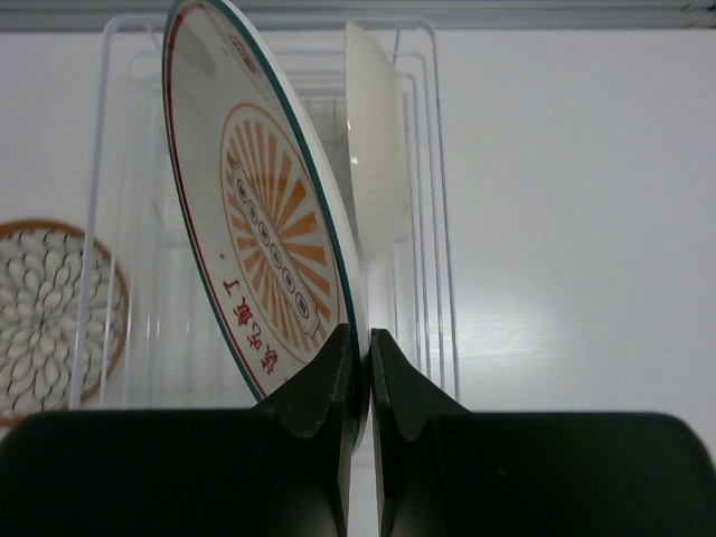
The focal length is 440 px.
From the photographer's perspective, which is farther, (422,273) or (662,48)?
(662,48)

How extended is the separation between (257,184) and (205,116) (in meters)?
0.043

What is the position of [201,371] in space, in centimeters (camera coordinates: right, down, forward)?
(-17.1, 10.2, 45.6)

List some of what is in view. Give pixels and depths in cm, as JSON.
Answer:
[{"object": "sunburst plate", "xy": [263, 247], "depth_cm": 20.7}]

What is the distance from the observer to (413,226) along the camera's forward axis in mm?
497

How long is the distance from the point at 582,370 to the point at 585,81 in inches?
14.02

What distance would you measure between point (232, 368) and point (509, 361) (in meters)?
0.294

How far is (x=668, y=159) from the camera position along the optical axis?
52.9cm

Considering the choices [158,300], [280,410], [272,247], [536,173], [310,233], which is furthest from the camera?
[536,173]

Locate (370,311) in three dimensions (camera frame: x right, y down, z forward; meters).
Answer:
(0.005, 0.041, 0.477)

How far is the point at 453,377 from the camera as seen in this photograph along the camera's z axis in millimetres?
466

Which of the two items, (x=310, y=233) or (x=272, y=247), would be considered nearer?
(x=310, y=233)

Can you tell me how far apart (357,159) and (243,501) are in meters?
0.267

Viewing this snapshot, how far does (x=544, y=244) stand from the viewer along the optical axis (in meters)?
0.500

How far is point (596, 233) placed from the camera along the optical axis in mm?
506

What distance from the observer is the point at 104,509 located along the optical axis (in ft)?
0.097

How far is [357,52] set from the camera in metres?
0.299

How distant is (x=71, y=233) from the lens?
0.447 m
